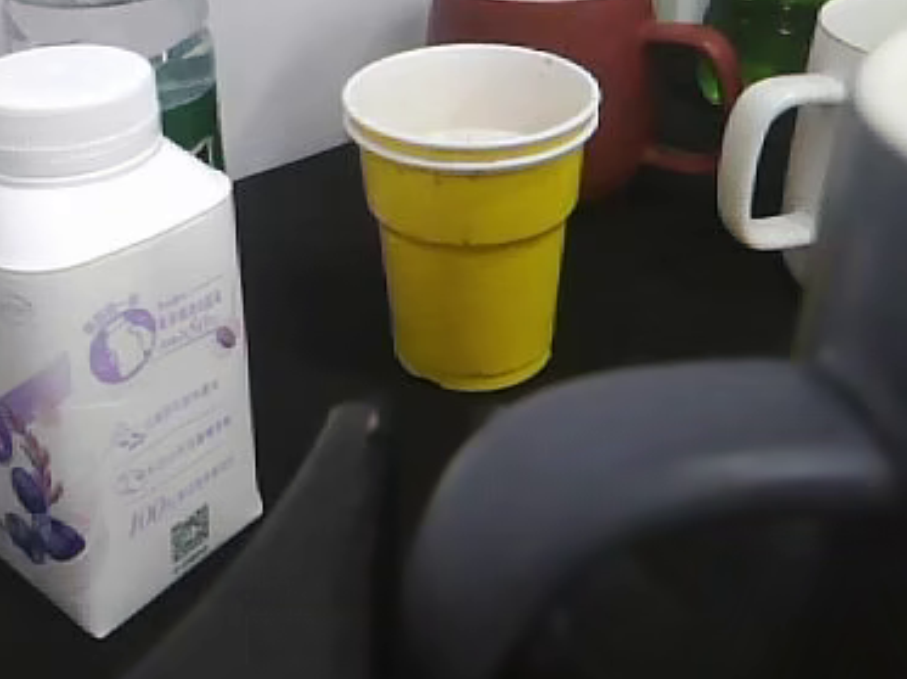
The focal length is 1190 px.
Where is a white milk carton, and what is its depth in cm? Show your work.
Pixel: (91, 337)
Opposite edges: (43, 46), (148, 601)
Size in pixels = √((148 − 43)² + (601 − 46)²) = 565 px
True size ≈ 12.5 cm
Depth = focal length × true size / size in pixels = 1190 × 12.5 / 565 = 26.3 cm
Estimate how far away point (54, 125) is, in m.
0.238
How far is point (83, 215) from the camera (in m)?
0.241
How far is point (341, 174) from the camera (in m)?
0.468
